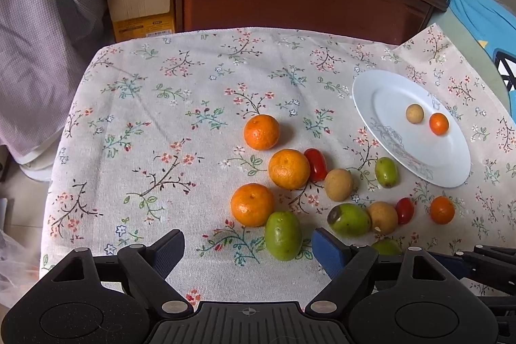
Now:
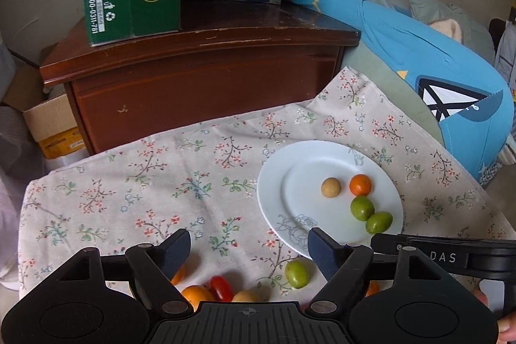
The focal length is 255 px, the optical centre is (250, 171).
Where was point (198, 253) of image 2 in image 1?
[291, 127]
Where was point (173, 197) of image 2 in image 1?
[268, 77]
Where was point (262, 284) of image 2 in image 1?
[352, 174]
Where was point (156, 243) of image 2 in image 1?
[246, 111]
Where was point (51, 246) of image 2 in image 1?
[118, 99]
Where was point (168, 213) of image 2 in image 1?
[262, 89]
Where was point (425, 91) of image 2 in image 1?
[501, 62]
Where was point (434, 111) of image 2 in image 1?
[506, 81]
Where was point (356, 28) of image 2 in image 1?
out of view
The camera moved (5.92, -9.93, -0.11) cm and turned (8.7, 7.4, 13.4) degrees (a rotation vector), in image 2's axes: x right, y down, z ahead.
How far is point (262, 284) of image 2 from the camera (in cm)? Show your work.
Same point in image 1: (352, 174)
Lens distortion: too large to triangulate
Depth ≈ 24.9 cm
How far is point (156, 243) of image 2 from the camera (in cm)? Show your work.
Same point in image 1: (246, 111)
Lens distortion: too large to triangulate
Depth ≈ 27.0 cm
